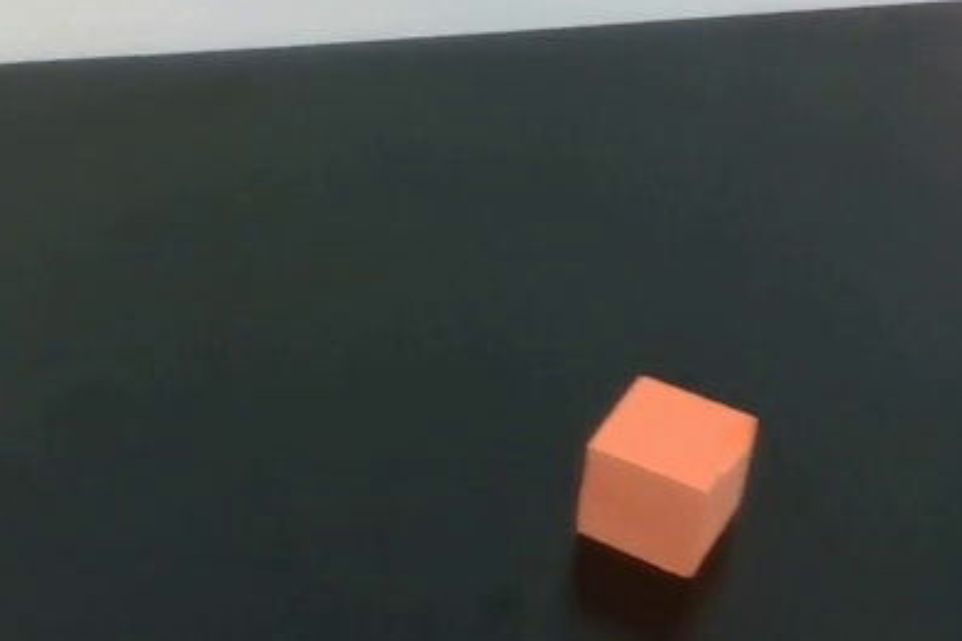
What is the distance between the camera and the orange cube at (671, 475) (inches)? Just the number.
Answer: 16.4
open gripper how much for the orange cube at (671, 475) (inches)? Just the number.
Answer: 1.9
